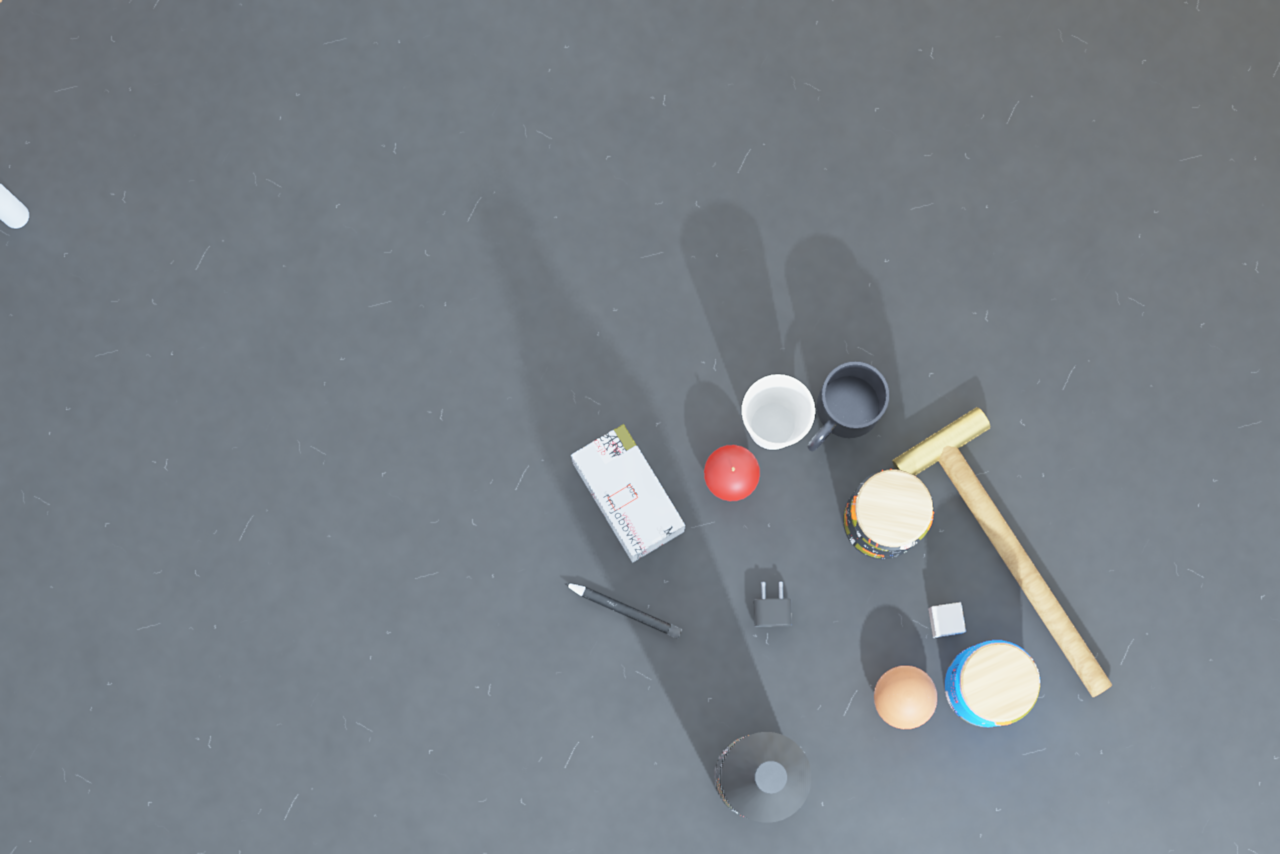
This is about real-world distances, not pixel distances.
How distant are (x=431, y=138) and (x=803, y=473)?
55.8cm

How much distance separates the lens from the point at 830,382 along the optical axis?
2617 millimetres

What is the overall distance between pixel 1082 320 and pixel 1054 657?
1.224 ft

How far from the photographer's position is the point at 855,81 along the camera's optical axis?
8.766 feet

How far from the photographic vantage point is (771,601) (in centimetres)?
256.2

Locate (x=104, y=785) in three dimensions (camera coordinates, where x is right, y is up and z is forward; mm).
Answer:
(-575, -385, 2559)

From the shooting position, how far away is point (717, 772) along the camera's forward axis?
2463 millimetres

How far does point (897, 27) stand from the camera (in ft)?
8.79

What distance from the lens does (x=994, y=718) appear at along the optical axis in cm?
245.9

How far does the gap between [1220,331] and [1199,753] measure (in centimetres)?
46.3

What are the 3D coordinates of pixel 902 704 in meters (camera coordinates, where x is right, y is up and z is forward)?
(0.276, -0.292, 2.508)

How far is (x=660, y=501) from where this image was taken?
8.311 feet

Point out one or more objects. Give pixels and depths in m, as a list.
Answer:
- jar [992,684]: 2.464 m
- box [628,493]: 2.534 m

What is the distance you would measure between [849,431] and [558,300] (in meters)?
0.35

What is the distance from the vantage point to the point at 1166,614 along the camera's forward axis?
2.59 metres
